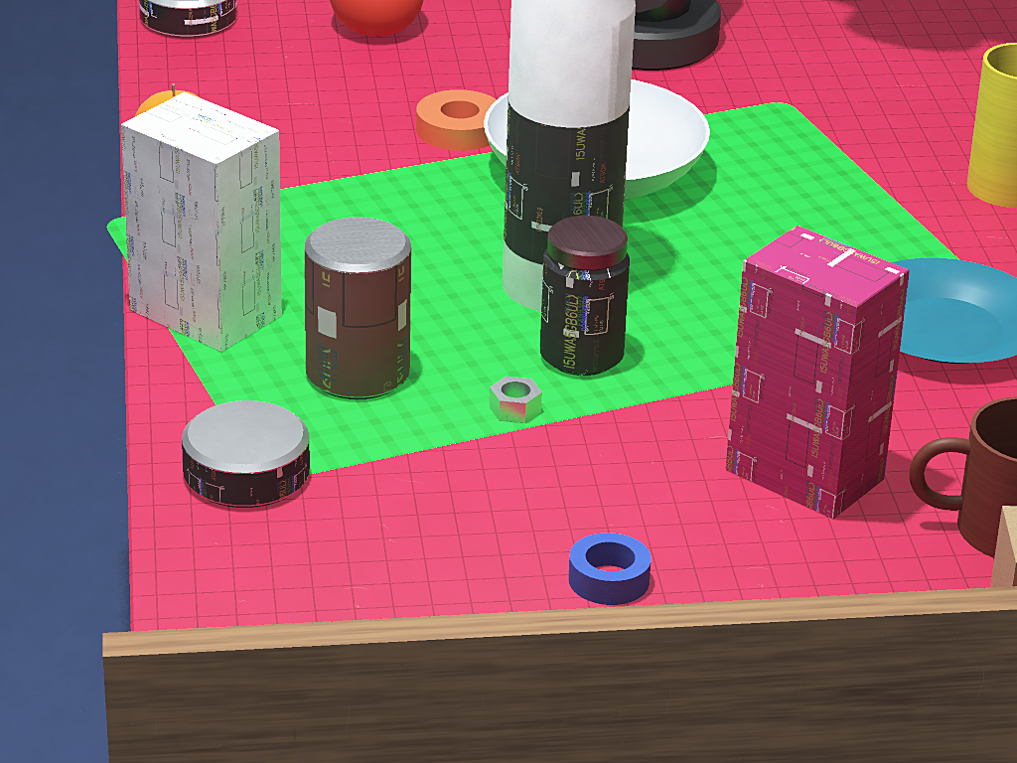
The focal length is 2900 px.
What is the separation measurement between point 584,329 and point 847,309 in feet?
0.84

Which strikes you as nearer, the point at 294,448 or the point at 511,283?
the point at 294,448

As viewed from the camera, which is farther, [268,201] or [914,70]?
[914,70]

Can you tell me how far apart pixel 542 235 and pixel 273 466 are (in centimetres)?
31.6

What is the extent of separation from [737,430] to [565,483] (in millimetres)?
121

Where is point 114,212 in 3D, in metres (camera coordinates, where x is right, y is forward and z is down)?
(-0.551, 4.057, -0.237)

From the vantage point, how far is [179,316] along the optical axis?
6.877ft

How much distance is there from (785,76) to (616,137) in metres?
0.44

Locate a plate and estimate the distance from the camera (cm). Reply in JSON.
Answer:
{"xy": [958, 311], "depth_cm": 215.5}

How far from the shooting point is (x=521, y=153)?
2.09 metres

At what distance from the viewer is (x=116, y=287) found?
3.88 metres

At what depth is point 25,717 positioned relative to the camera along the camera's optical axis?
3123mm

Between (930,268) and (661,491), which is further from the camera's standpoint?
(930,268)

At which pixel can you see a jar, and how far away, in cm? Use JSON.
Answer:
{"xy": [584, 295], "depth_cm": 202.9}

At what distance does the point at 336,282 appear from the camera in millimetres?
1984

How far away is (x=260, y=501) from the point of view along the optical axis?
191.7 cm

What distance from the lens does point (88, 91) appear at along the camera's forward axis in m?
4.36

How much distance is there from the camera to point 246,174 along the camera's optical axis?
6.670 ft

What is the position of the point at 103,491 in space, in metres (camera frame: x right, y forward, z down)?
(-0.487, 3.484, 0.132)
